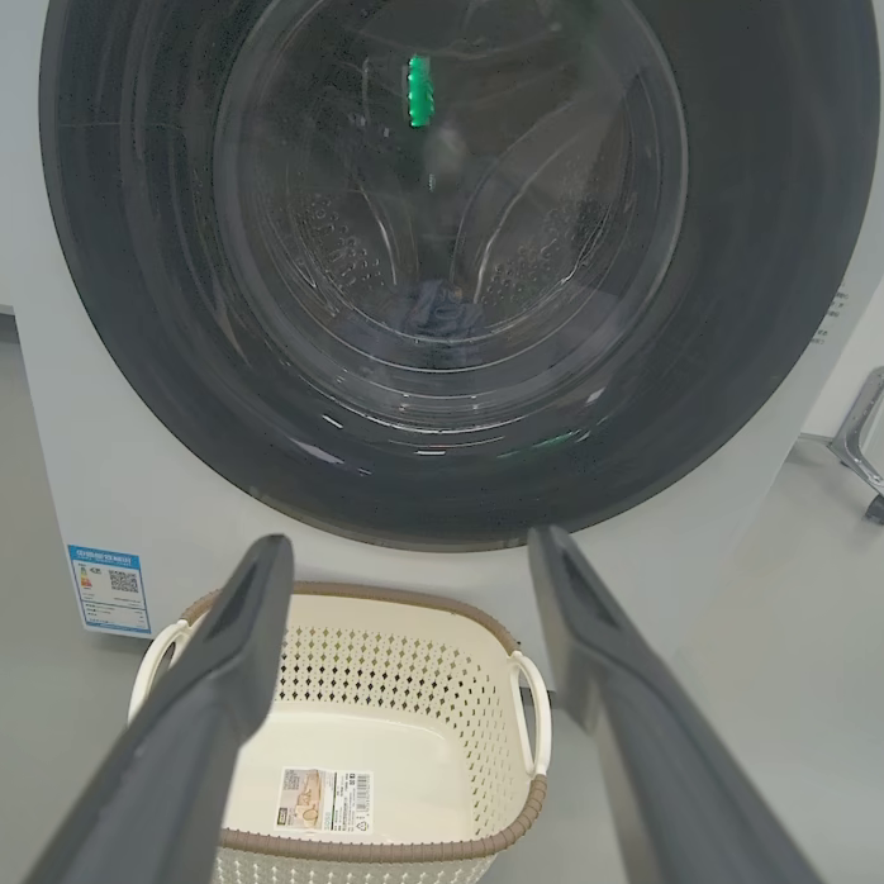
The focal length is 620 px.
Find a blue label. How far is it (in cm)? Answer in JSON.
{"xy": [108, 587], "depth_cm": 56.1}
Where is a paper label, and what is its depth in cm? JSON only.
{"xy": [324, 799], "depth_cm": 53.3}
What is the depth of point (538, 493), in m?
0.468
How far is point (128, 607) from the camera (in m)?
0.574
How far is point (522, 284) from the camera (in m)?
0.454
